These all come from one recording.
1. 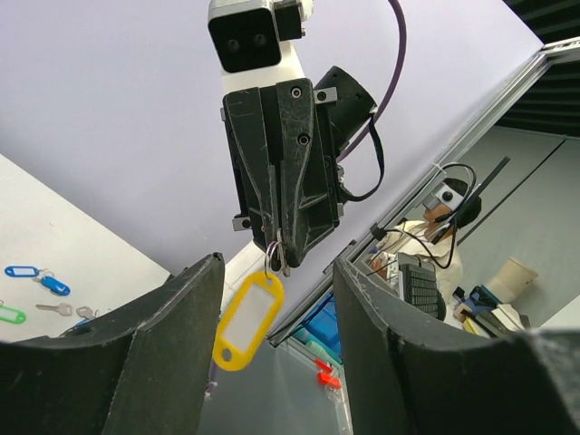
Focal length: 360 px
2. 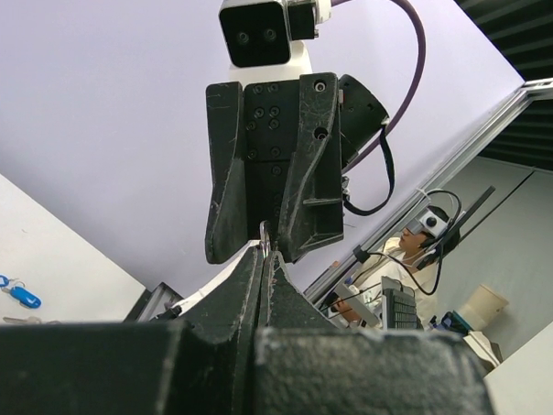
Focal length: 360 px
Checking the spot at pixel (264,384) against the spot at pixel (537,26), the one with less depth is the spot at pixel (264,384).
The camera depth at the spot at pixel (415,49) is 77.2 centimetres.
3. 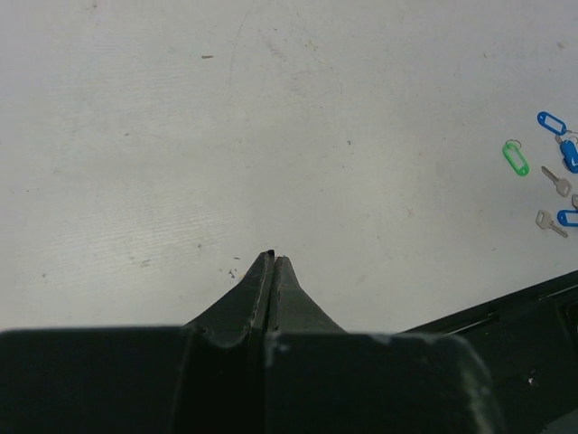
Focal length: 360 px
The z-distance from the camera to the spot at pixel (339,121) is 41.5 centimetres.
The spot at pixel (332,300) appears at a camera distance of 37.6 centimetres.
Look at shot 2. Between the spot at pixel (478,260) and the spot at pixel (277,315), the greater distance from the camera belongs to the spot at pixel (478,260).
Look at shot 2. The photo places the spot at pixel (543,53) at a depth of 251.4 centimetres.
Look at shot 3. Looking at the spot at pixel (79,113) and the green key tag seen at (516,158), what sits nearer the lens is the spot at pixel (79,113).
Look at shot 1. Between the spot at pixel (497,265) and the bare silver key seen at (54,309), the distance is 357.3 centimetres.
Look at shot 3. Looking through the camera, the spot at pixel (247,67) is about 39.9 centimetres away.
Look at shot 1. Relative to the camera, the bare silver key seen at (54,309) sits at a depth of 56.2 centimetres.
